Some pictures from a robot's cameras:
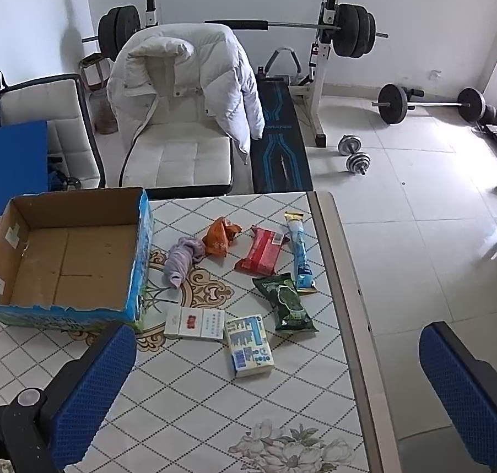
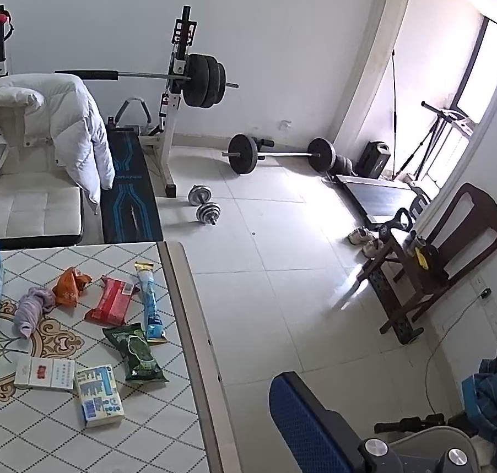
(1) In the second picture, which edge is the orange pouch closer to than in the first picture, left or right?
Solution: left
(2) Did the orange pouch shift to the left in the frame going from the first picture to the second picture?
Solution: yes
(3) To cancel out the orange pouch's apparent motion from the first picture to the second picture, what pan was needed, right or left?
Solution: left
